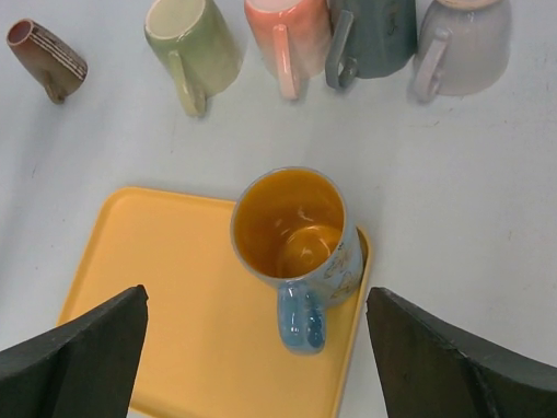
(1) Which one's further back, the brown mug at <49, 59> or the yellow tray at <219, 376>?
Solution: The farther one is the brown mug.
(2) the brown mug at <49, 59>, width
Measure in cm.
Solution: Around 5.9 cm across.
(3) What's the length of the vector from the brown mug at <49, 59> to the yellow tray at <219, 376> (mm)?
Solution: Best guess: 456 mm.
